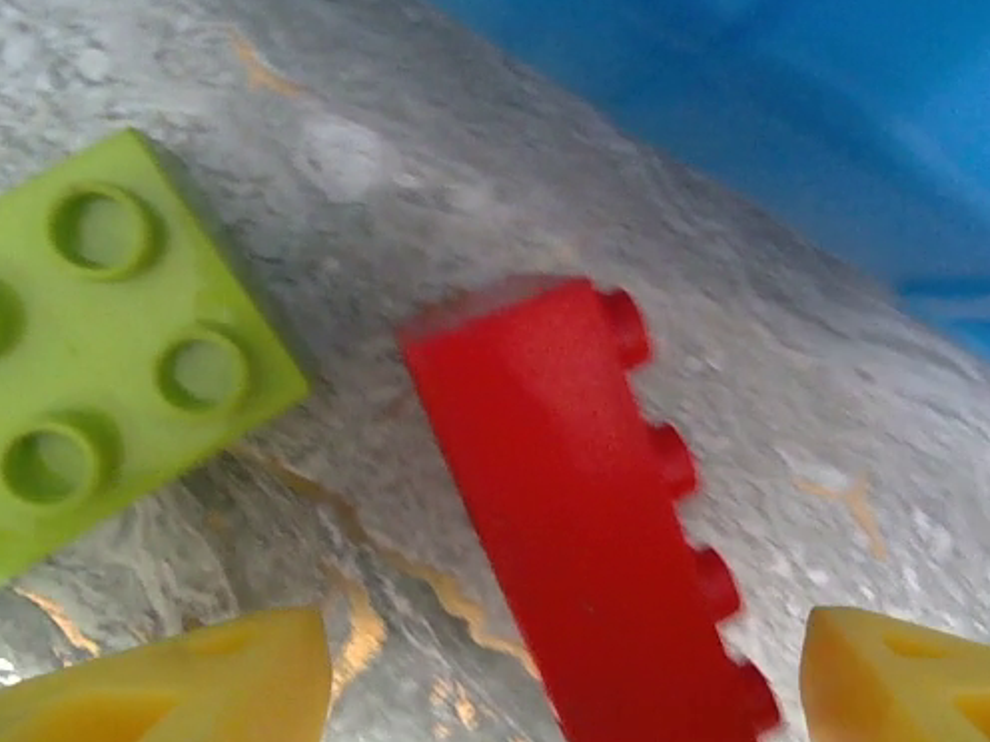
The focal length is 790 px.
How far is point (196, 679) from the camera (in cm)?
7.1
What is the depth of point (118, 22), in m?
0.090
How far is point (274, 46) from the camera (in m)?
0.095
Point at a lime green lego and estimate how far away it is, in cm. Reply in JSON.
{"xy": [88, 346], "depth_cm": 7.6}
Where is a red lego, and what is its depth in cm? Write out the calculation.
Pixel: (571, 485)
Endpoints: (507, 597), (679, 526)
Span in pixels = sqrt((679 - 507)**2 + (597 - 526)**2) = 186 px
Physical span ~ 1.9 cm
Distance = focal length * physical span / span in pixels = 790 * 1.9 / 186 = 8.1 cm
